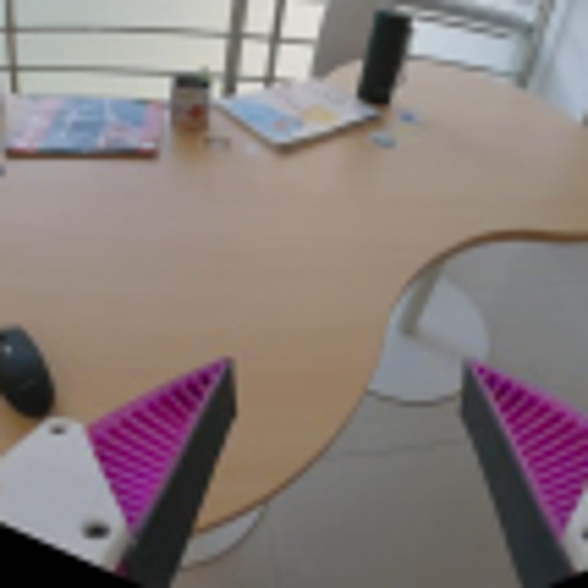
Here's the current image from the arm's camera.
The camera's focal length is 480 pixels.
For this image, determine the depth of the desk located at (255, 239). approximately 63.3 centimeters
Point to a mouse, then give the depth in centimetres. (19, 370), 40.0 centimeters
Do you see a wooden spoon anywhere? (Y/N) N
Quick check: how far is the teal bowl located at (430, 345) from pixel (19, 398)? I can't answer that: there isn't a teal bowl in the photo.
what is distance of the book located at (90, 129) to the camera approximately 74.8 centimeters
